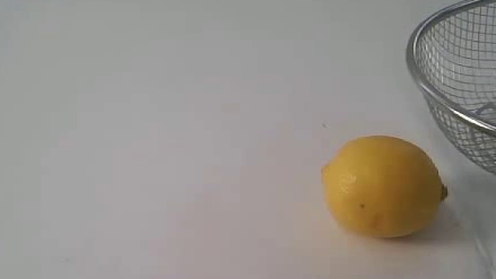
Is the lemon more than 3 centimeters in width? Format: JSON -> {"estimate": true}
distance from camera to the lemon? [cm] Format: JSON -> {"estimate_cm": 27.9}
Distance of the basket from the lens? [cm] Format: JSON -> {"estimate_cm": 30.4}
